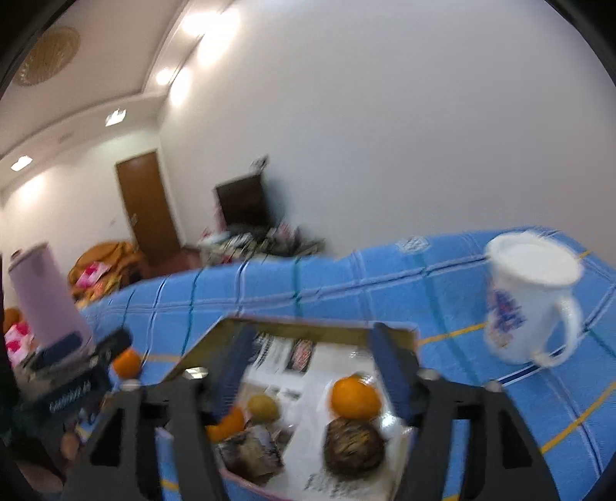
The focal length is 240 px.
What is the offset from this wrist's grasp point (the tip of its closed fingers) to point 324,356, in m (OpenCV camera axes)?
(0.012, 0.050, 0.088)

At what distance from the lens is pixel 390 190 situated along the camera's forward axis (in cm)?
113.9

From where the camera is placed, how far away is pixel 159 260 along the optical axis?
376.2 cm

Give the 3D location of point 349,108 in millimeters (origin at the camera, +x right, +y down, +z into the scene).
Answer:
(208, -850, 1059)

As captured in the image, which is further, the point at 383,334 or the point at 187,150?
the point at 187,150

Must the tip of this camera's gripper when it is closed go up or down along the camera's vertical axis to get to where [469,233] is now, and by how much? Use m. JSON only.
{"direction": "up", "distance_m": 0.082}

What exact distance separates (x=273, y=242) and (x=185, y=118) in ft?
7.660

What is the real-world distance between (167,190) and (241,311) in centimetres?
450.7

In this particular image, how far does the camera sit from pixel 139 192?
3296 mm

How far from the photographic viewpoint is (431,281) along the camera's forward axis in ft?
0.797

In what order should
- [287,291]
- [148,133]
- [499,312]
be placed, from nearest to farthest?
1. [499,312]
2. [287,291]
3. [148,133]

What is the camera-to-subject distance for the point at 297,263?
30.6 centimetres

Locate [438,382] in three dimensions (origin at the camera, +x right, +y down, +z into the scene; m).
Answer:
(0.045, 0.041, 0.067)

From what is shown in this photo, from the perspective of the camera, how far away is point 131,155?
300.6 cm

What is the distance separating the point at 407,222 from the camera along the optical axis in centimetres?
114.9

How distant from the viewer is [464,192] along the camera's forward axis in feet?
2.866

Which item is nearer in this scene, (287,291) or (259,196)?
(287,291)

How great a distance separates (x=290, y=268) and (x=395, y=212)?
3.387 feet

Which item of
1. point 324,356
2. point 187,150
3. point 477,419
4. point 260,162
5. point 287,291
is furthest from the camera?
point 187,150

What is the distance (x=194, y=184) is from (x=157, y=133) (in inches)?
79.51

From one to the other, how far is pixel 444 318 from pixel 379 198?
1.091 meters

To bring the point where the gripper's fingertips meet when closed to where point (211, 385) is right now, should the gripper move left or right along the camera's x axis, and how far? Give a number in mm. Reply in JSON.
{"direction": "left", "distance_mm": 35}

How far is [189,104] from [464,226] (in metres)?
3.077

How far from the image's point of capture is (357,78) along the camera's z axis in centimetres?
93.5

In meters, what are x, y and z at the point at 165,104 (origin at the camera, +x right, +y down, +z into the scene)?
(-2.371, -2.629, 2.633)

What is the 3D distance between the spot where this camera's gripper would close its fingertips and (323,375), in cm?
9.7
